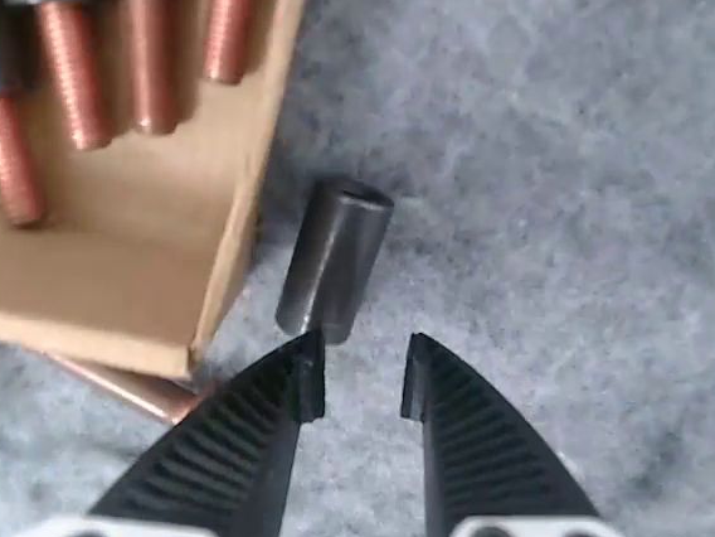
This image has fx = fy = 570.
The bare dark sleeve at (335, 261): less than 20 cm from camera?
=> Yes.
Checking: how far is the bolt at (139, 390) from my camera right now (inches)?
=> 5.7 in, roughly.
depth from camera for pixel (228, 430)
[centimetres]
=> Close to 10.0 cm.
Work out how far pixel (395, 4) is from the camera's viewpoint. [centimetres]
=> That's 12.2 cm.
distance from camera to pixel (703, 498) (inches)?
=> It's 6.1 in away.
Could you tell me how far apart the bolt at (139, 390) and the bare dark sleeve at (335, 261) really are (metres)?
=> It comes to 0.062 m.
